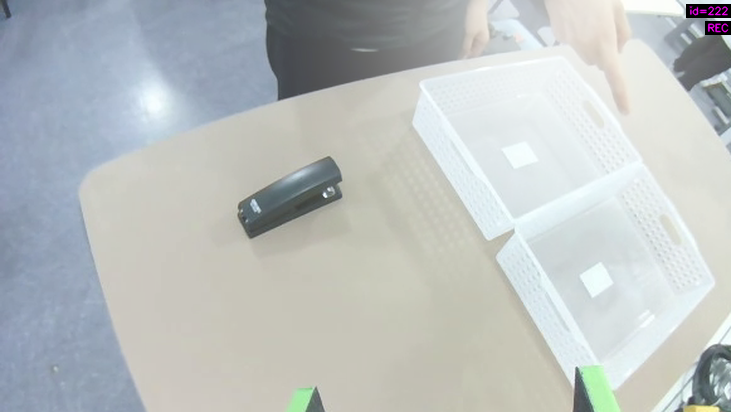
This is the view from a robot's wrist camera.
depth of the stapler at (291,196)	18.1 inches
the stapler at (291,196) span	4.6 inches
